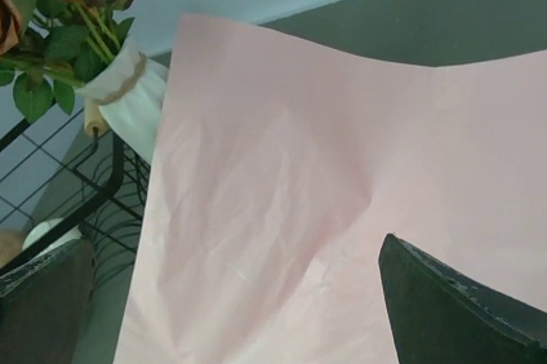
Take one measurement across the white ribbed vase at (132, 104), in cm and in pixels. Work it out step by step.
Actual size ≈ 7.3 cm
Opposite edges: (111, 128), (166, 68)
Size in the image = sqrt((166 - 111)^2 + (128 - 68)^2) = 81 px
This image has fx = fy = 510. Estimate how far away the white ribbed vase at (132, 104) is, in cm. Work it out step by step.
Depth = focal length * actual size / size in the image = 510 * 7.3 / 81 = 46.0 cm
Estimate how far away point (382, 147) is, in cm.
50.3
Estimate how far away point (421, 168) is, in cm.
47.6
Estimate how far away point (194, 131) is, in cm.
44.9
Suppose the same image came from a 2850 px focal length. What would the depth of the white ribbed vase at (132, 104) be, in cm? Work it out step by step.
Depth = focal length * actual size / size in the image = 2850 * 7.3 / 81 = 256.9 cm
